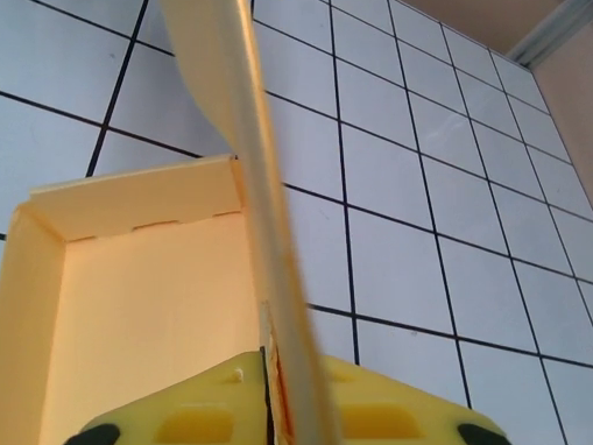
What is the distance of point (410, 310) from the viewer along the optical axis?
371 millimetres

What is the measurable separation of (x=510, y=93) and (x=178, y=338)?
2.148ft

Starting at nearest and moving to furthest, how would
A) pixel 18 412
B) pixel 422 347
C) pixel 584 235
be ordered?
1. pixel 18 412
2. pixel 422 347
3. pixel 584 235

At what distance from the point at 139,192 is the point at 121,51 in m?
0.20

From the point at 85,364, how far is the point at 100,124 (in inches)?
7.22

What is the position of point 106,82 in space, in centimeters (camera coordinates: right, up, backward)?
(-14.1, 10.4, -33.2)

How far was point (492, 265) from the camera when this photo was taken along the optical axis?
453mm

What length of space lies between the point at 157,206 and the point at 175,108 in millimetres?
157

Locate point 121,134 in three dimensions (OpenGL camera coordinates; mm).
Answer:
(-123, 62, -317)

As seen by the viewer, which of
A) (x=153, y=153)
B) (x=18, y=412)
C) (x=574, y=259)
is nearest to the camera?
(x=18, y=412)

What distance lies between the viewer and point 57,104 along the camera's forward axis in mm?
303

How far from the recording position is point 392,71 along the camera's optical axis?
0.55 m

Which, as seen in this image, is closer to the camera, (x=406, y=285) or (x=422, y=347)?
(x=422, y=347)

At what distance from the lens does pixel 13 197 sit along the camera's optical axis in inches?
10.19

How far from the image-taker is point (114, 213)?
0.701ft

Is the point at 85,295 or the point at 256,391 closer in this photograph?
the point at 256,391

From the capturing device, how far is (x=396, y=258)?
39.4cm

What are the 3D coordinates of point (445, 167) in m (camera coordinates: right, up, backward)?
(0.160, 0.060, -0.499)

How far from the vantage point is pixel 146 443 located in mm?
60

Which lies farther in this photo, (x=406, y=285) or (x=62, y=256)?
(x=406, y=285)

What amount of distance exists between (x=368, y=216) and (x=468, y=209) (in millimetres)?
141

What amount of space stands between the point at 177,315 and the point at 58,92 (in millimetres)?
199

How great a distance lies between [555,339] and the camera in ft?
1.45
